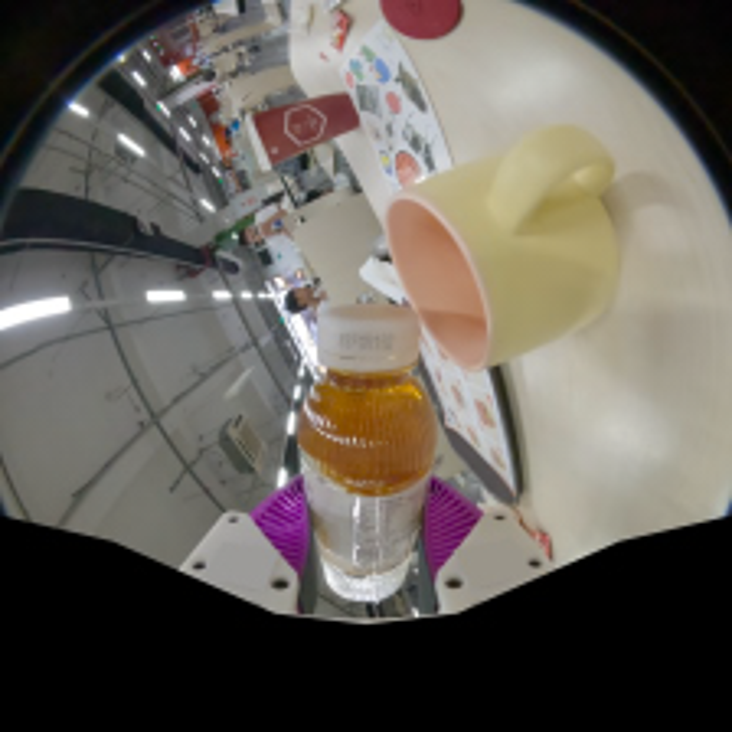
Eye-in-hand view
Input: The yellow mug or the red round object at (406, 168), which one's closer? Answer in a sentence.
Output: The yellow mug is nearer.
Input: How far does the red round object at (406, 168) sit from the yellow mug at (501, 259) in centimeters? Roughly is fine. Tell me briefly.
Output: Around 23 cm, point to point.
